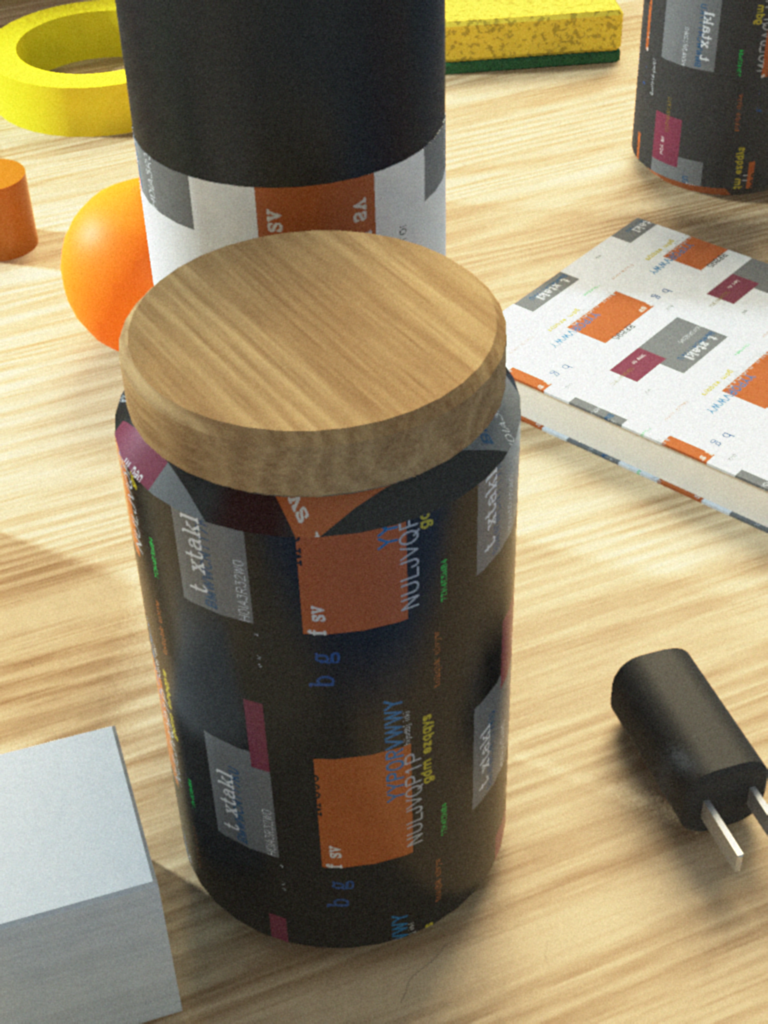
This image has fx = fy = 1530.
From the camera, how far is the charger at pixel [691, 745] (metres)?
0.382 m
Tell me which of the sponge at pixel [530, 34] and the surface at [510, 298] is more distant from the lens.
the sponge at pixel [530, 34]
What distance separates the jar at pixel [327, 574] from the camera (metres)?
0.283 m
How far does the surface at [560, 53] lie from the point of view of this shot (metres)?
0.748 m
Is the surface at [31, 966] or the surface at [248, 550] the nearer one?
the surface at [248, 550]
